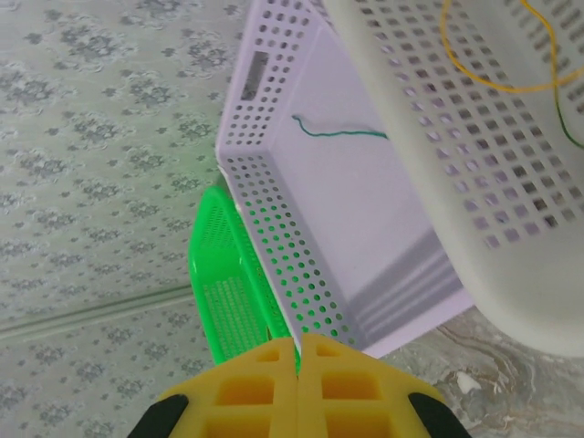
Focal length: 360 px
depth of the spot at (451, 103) The depth is 20.4cm.
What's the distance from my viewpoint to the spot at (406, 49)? Looks like 22.1cm.
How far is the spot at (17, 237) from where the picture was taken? Close to 54.1cm.
